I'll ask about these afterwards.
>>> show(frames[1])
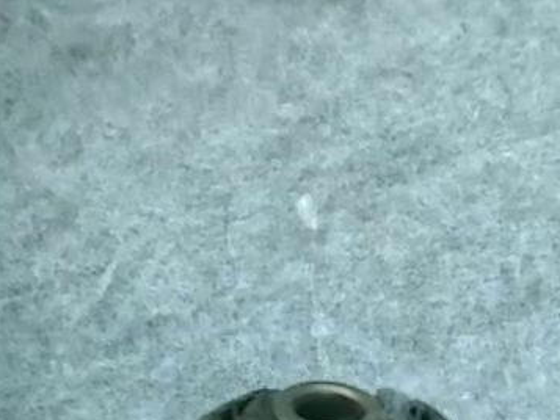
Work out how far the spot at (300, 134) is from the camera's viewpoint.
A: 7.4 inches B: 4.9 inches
A
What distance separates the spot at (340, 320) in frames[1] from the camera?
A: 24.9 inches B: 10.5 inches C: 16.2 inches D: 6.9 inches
D
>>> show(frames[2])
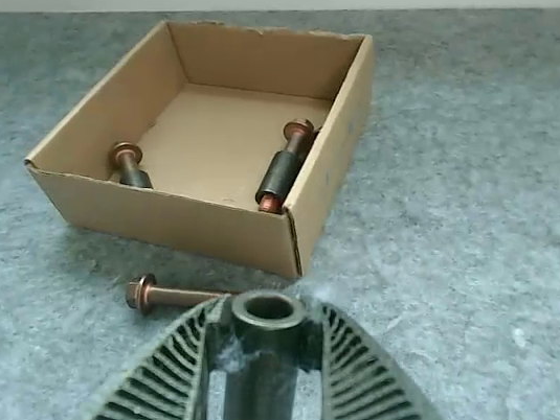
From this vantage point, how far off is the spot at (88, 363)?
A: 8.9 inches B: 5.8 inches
A
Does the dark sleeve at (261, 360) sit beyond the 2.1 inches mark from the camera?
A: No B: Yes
B
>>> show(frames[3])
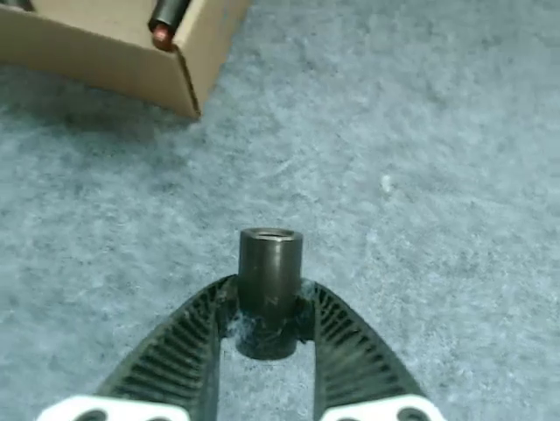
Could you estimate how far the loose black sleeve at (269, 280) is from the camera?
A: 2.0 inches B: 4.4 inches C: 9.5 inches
B
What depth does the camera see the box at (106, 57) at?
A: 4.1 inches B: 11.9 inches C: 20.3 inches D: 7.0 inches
D
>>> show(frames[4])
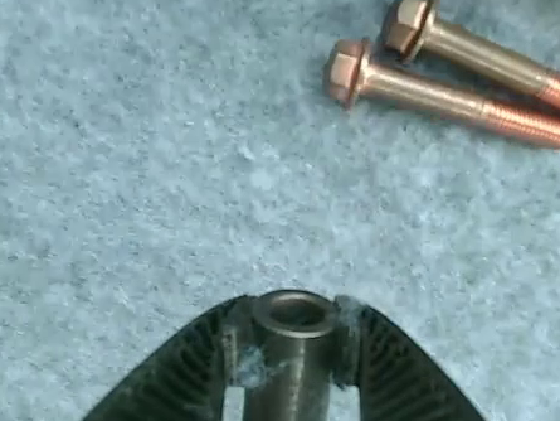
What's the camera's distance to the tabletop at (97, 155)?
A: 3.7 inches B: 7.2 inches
B
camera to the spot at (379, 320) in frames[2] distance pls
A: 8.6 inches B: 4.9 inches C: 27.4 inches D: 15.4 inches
A
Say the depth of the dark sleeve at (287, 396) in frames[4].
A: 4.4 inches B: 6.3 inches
A
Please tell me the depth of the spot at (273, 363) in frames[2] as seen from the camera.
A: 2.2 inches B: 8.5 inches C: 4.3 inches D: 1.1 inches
C
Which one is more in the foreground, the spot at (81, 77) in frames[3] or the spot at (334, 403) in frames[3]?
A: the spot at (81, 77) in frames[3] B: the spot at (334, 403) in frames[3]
B
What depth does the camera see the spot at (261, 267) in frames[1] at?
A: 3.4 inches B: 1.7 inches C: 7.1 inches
C
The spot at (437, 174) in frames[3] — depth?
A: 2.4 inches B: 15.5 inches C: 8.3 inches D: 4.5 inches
C
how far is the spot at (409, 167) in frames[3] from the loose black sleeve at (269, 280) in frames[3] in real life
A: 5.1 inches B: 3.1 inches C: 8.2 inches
A
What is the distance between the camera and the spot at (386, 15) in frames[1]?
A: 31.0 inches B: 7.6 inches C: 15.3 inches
B
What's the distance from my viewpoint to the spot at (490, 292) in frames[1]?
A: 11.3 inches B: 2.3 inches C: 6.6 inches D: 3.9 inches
C
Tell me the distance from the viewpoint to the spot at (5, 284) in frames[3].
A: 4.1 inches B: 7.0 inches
B
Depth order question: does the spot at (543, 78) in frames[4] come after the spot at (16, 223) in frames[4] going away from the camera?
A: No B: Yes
A
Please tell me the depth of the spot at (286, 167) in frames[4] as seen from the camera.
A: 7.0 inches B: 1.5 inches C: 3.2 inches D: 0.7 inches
A
